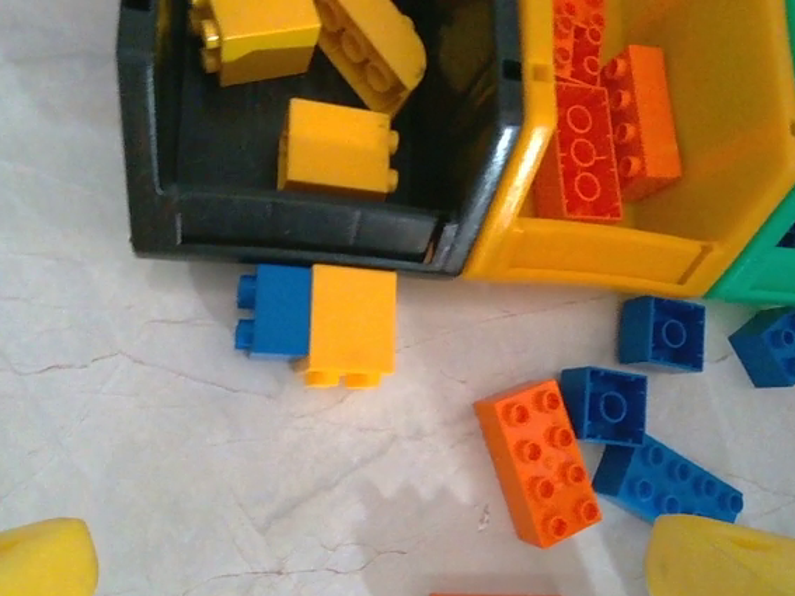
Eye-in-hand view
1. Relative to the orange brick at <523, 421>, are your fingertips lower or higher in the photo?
lower
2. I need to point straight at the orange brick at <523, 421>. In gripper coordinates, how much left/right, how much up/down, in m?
right by 0.064m, down by 0.056m
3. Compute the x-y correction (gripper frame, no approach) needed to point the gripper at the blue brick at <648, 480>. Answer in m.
right by 0.122m, down by 0.087m
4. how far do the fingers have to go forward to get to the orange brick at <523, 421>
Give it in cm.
11.8cm
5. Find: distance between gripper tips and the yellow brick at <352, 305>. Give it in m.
0.117m
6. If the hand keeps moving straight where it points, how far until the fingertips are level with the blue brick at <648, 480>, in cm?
11.8cm
